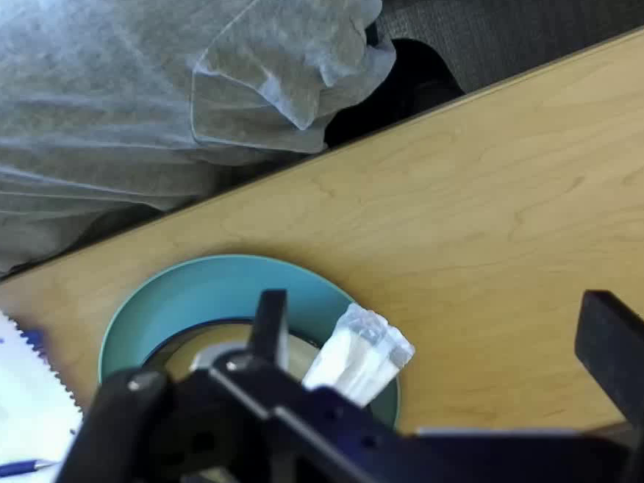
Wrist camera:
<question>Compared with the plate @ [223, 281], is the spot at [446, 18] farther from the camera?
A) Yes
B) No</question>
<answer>A)</answer>
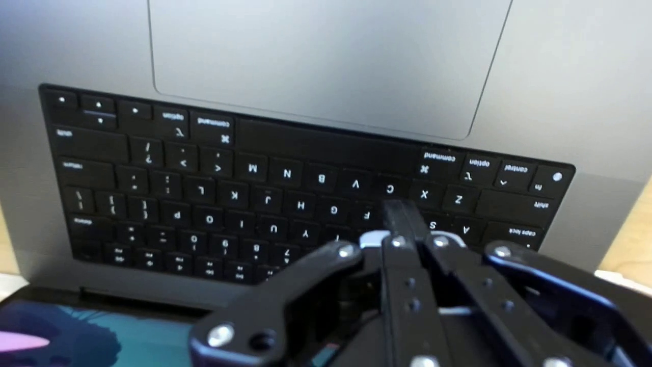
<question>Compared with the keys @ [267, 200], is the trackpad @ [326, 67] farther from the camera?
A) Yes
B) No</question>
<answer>B)</answer>
